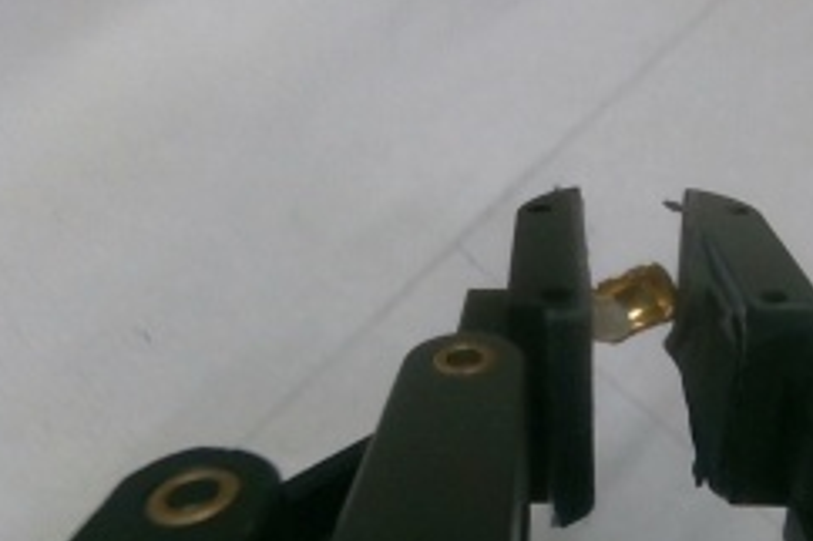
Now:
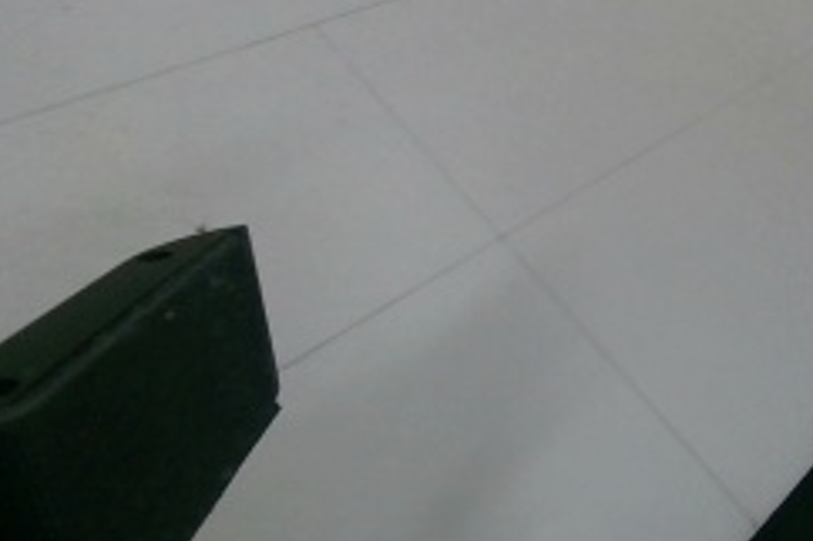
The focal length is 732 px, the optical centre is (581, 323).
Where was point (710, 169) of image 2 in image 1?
out of view
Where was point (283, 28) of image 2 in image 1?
[419, 270]
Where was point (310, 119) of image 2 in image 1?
hidden
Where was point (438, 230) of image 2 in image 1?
out of view
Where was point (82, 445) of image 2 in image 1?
on the gripper
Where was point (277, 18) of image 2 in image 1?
[406, 255]
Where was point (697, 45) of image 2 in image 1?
out of view
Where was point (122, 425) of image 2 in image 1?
on the gripper
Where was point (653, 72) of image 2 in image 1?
out of view
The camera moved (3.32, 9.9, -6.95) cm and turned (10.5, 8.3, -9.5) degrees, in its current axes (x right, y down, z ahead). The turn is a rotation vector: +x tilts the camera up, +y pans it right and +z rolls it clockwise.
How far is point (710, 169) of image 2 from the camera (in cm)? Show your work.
Match in image 1: out of view, so can't triangulate
Estimated depth ≈ 25.2 cm
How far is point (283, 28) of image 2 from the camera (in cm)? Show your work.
Match in image 1: (419, 270)
Lens distortion: small
Without the rotation = (419, 270) rotated by (-10.5, -8.3, 9.5) degrees = (304, 368)
Shift in y = 368 − 28 = 340 px
Pixels from centre = 368 − 323 = 45 px
Depth = (focal length × move down − pixels from centre × move ahead) / shift = (732 × 9.9 − 45 × (-6.95)) / 340 = (7246.8 − (-312.75)) / 340 = 7559.55 / 340 = 22.2 cm
